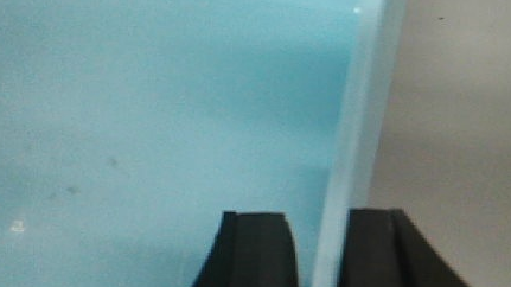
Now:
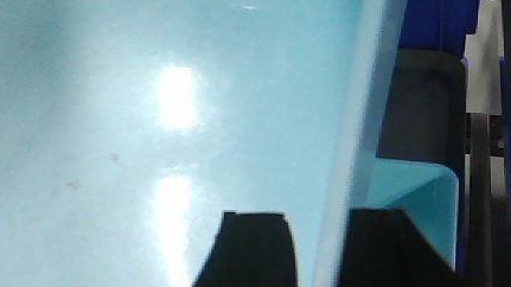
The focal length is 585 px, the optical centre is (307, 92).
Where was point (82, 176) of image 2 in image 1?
[87, 170]
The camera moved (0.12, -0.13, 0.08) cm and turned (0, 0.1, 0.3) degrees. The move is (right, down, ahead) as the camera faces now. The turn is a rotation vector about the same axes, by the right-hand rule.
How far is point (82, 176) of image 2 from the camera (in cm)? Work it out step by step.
Match in image 1: (87, 170)
Lens distortion: small
Without the rotation = (87, 170) rotated by (0, -0.1, -0.3) degrees = (86, 171)
Shift in y = 171 − 176 = -5 px, too small to triangulate
Estimated depth ≈ 21.6 cm
